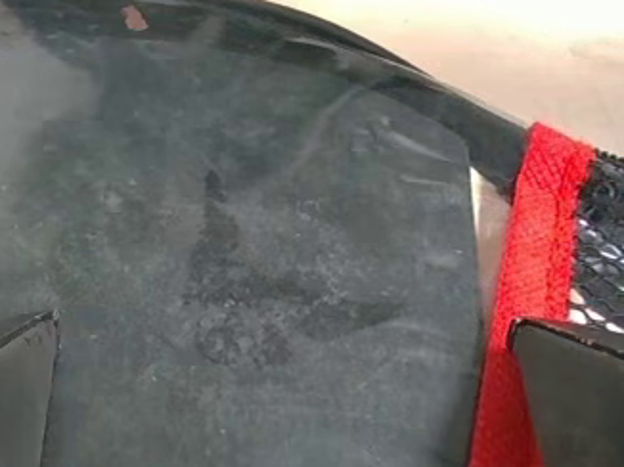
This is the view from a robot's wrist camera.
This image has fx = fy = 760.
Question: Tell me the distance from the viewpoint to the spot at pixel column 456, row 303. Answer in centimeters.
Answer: 13.0 cm.

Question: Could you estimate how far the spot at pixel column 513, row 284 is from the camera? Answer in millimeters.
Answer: 129 mm.

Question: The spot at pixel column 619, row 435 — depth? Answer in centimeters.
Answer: 8.4 cm.

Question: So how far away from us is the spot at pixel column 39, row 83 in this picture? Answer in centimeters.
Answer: 15.6 cm.

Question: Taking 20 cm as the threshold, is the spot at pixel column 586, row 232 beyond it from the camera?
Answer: No.

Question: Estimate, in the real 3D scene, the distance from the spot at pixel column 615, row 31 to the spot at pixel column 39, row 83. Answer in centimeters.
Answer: 15.6 cm.

